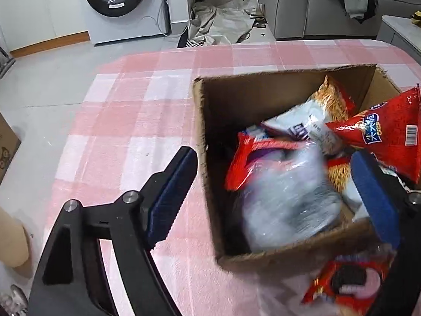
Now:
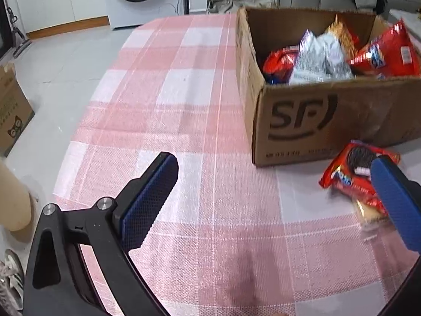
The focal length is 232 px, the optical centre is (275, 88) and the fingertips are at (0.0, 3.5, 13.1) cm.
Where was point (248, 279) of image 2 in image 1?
out of view
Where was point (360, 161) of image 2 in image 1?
[345, 279]
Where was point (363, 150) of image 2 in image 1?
[351, 267]
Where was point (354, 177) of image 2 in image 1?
[338, 296]
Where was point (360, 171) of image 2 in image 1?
[345, 290]
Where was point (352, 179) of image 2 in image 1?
[336, 298]
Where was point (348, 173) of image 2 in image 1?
[332, 294]
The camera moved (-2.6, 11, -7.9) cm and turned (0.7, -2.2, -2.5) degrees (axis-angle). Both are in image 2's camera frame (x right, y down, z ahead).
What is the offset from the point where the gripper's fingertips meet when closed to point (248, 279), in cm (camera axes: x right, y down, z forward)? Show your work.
In image 1: out of view, so can't triangulate
Depth by eye ≈ 15.7 cm
Right of the camera ≈ -2.5 cm
Down from the camera ≈ 17.4 cm
From the fingertips = (right, down, depth) − fingertips = (-2.5, 17.4, 15.7) − (0.0, 3.5, 13.1) = (-2.5, 13.9, 2.6) cm
Is that point where the fingertips would close? no
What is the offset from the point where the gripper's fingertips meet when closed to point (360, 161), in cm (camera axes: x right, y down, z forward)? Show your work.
In image 1: (345, 279)
Lens distortion: too large to triangulate
Depth by eye ≈ 22.8 cm
Right of the camera ≈ 9.1 cm
Down from the camera ≈ 7.7 cm
From the fingertips = (right, down, depth) − fingertips = (9.1, 7.7, 22.8) − (0.0, 3.5, 13.1) = (9.1, 4.2, 9.7) cm
Is that point where the fingertips would close? no
